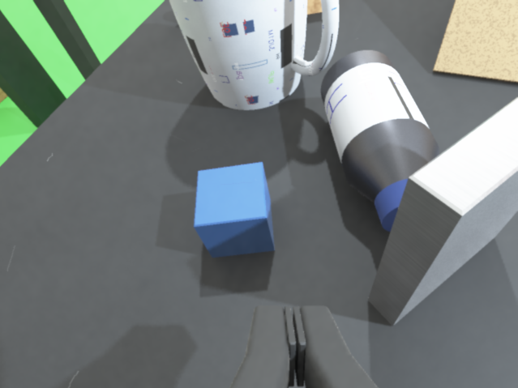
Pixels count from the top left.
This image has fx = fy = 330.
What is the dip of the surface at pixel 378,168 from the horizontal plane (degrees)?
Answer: 49 deg
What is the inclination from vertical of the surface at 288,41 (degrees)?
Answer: 5 deg
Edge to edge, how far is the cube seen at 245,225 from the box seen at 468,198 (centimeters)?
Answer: 5.6 centimeters
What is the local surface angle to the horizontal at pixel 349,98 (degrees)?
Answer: 37 deg
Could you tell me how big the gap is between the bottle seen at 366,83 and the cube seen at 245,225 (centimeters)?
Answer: 4.5 centimeters
